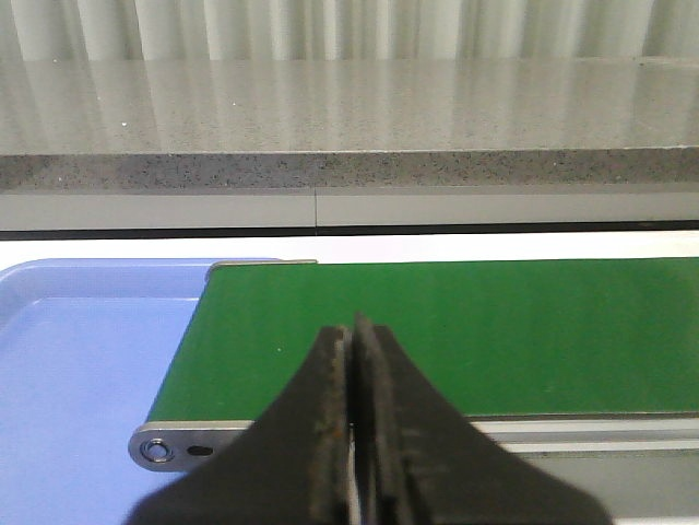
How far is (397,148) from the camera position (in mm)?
547

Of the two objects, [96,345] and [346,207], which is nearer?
[96,345]

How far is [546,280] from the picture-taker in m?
0.363

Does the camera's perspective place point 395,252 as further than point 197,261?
Yes

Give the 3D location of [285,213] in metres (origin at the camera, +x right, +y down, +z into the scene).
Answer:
(-0.071, -0.027, 0.584)

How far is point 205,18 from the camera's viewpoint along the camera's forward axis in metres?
0.971

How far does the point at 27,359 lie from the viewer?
40.0cm

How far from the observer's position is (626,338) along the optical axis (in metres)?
0.306

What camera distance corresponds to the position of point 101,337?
0.422 m

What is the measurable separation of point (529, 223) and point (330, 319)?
342 mm

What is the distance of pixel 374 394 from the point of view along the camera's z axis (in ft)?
0.299

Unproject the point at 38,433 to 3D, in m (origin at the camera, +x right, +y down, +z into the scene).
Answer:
(-0.195, 0.122, 0.337)

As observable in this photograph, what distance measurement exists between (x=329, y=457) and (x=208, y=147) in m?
0.524

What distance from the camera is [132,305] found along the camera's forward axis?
459 millimetres

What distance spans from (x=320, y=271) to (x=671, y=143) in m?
0.399

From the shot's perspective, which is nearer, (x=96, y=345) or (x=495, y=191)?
(x=96, y=345)

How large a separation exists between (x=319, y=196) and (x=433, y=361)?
12.23 inches

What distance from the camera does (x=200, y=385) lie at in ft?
0.925

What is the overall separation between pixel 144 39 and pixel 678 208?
35.18 inches

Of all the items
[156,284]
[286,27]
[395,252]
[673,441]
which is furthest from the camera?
[286,27]

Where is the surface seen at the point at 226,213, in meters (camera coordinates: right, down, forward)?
(-0.135, -0.027, 0.582)

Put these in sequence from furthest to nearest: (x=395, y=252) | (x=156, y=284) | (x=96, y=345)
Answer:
(x=395, y=252), (x=156, y=284), (x=96, y=345)

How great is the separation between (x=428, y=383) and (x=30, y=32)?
1.135 metres
